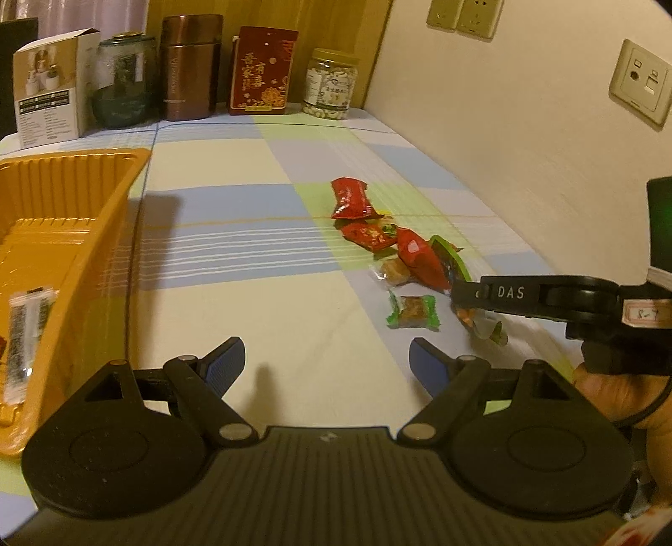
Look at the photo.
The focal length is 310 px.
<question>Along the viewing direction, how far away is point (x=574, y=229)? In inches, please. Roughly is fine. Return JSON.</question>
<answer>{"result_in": 12}</answer>
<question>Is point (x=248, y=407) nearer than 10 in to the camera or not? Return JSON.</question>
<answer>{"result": true}</answer>
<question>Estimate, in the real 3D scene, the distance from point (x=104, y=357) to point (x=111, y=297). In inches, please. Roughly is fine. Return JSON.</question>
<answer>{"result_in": 2}</answer>
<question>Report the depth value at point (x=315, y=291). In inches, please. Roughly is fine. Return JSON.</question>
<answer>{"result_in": 9}</answer>
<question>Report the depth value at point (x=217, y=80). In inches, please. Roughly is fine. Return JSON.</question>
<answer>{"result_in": 19}</answer>
